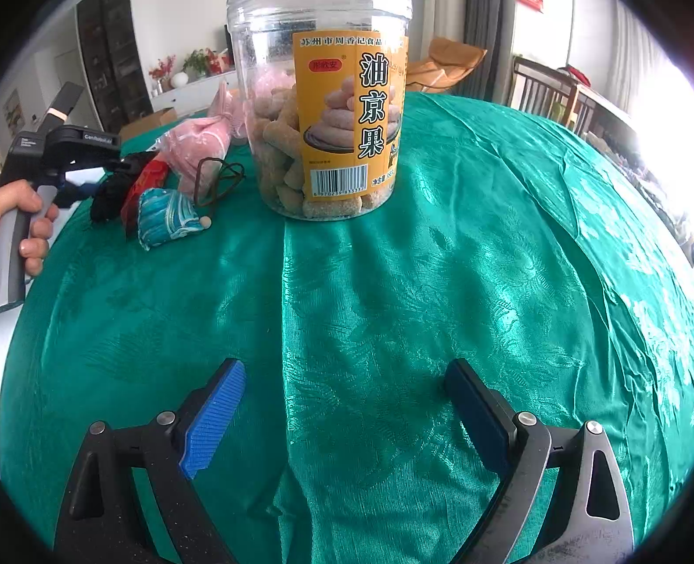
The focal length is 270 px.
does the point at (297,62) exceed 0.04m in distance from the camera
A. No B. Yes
B
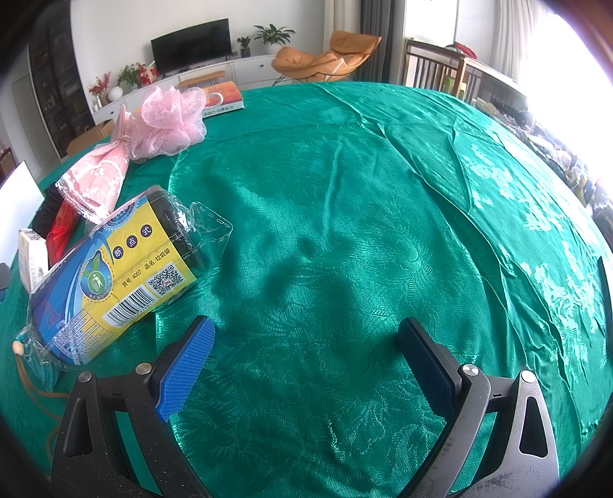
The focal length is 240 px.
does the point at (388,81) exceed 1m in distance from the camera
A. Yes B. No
A
